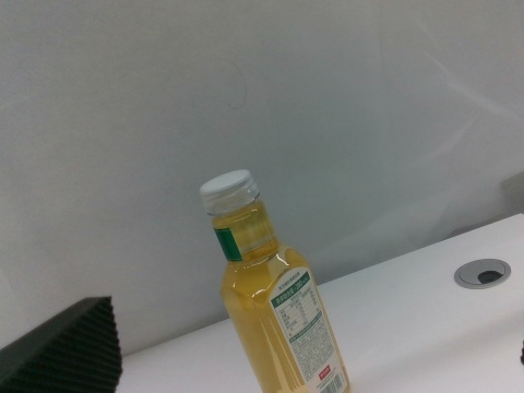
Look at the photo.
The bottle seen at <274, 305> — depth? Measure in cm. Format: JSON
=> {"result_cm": 34.5}
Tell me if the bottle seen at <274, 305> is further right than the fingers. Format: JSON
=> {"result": false}
